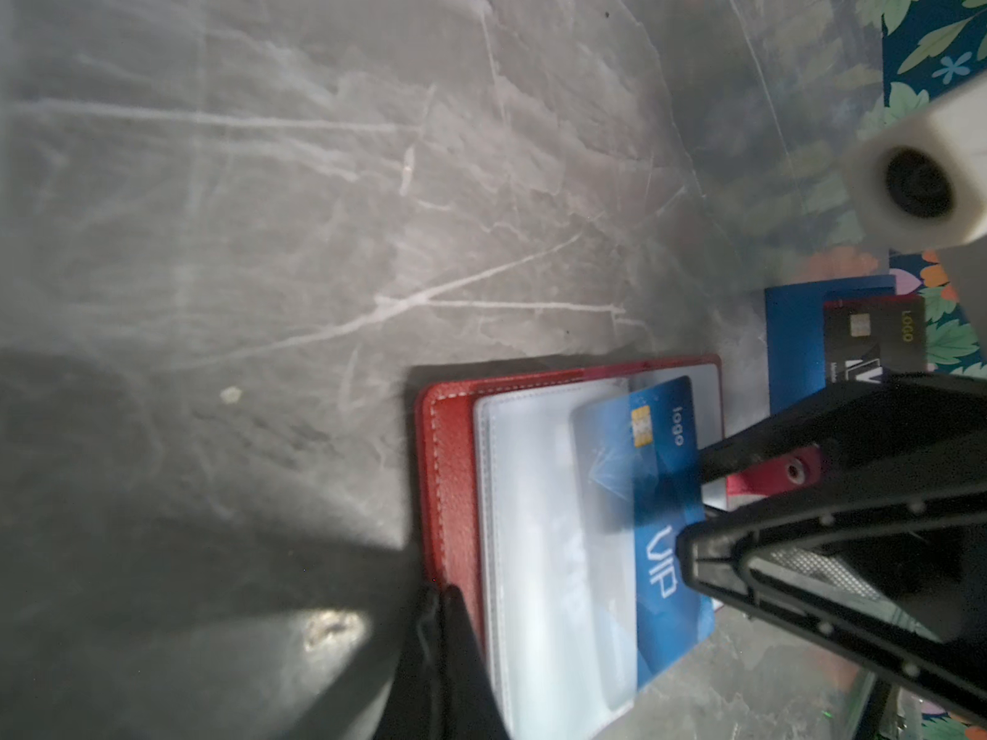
Q1. A person stands in front of the camera, facing it. Which of their hands, right or left, is farther from the blue card near (664, 512)?
A1. right

Q2. If this photo were printed on thin paper and viewed from the printed side, on which side would the blue card near (664, 512) be: left or right?
A2. right

